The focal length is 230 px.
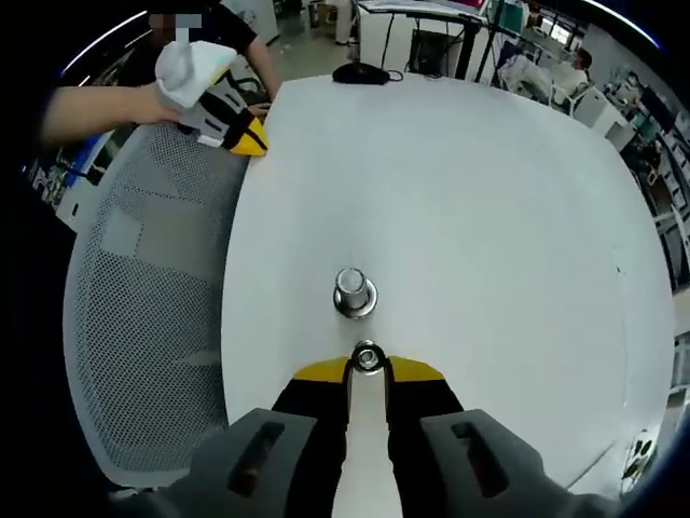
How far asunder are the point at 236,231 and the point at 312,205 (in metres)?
0.092

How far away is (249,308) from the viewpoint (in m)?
0.200

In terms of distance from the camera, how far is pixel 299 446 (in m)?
0.046

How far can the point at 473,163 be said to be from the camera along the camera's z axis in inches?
10.43

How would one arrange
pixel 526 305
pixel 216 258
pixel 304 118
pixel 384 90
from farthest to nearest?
pixel 384 90, pixel 304 118, pixel 216 258, pixel 526 305

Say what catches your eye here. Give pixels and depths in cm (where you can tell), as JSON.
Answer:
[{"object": "threaded stud", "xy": [354, 289], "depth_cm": 13.8}, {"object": "black mouse", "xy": [361, 72], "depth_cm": 33.6}, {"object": "small metal washer", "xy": [367, 357], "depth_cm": 12.5}, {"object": "grey mesh chair", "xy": [140, 324]}, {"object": "white table", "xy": [485, 194], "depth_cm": 24.5}]

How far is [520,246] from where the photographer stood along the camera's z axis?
0.219 m

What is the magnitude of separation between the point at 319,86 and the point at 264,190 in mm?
278

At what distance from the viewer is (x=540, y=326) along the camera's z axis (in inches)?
7.23

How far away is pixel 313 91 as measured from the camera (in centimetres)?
34.4

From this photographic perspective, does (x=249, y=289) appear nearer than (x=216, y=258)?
Yes

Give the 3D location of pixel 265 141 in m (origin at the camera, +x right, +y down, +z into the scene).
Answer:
(-0.126, -0.162, 0.268)

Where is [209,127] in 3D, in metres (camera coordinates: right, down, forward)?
(-0.171, -0.152, 0.190)

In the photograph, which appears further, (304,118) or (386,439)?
(304,118)

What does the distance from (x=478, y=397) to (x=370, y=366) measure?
0.443 ft

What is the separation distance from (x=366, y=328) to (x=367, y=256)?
0.223 ft

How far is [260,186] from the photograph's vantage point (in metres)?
0.253

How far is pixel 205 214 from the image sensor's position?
229mm
